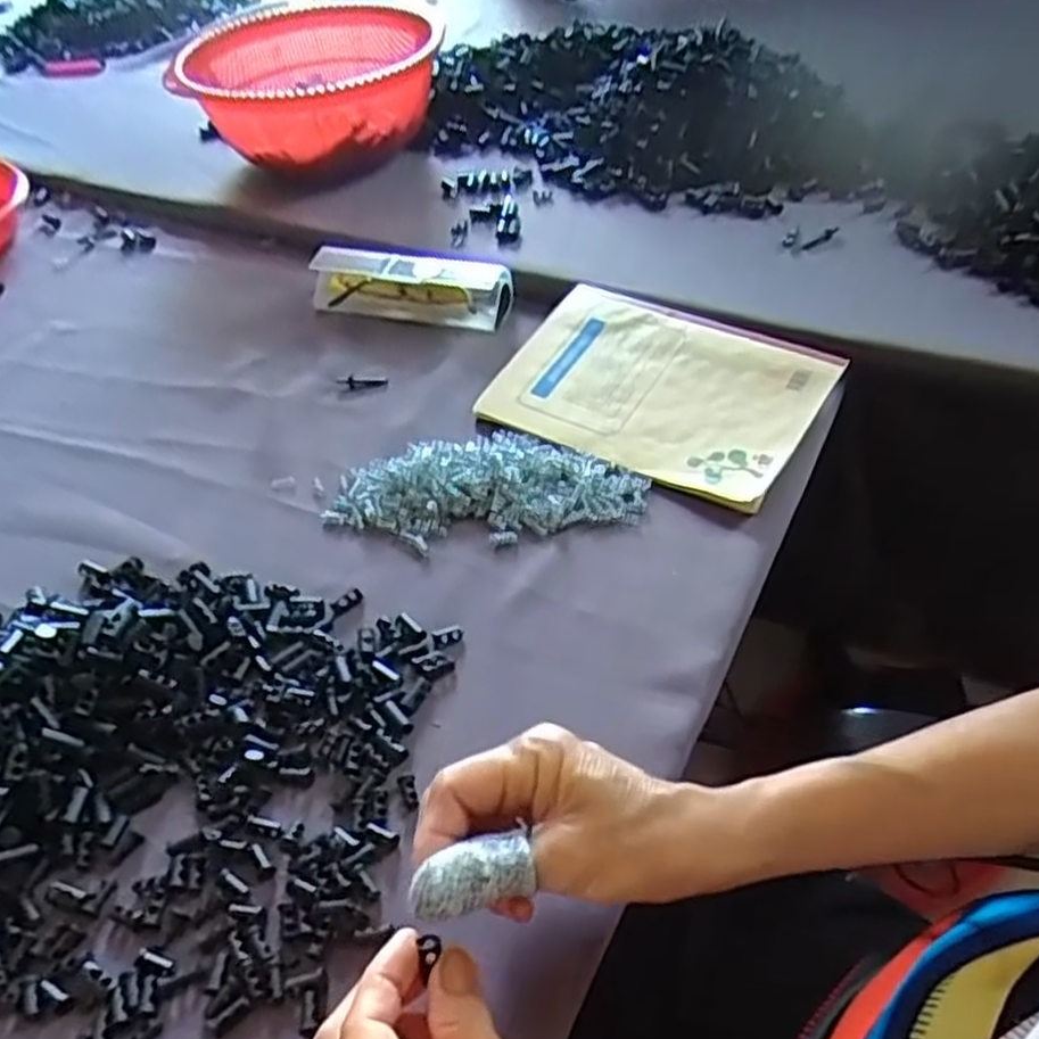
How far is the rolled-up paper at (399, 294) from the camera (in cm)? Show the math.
Endpoints: (310, 269), (514, 292)
Actual span ≈ 15.7 cm
Apparent span = √((514 - 310)² + (292 - 269)²) = 205 px
Focal length ≈ 860 px
Depth = focal length × actual span / apparent span = 860 × 15.7 / 205 = 65.9 cm
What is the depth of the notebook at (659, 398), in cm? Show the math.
Endpoints: (520, 349), (801, 441)
Actual span ≈ 19.5 cm
Apparent span = √((801 - 520)² + (441 - 349)²) = 296 px
Depth = focal length × actual span / apparent span = 860 × 19.5 / 296 = 56.7 cm
